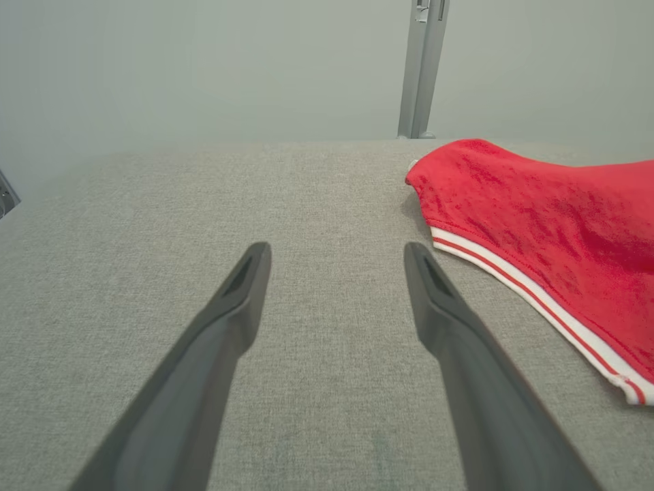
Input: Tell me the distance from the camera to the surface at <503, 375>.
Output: I'd estimate 2.5 in.
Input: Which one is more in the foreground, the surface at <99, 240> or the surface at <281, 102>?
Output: The surface at <99, 240> is nearer the lens.
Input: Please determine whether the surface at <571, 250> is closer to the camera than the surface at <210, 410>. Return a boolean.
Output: false
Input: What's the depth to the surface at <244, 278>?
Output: Approximately 3.5 in.
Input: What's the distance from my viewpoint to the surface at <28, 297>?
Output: Roughly 9.3 in from the viewpoint.
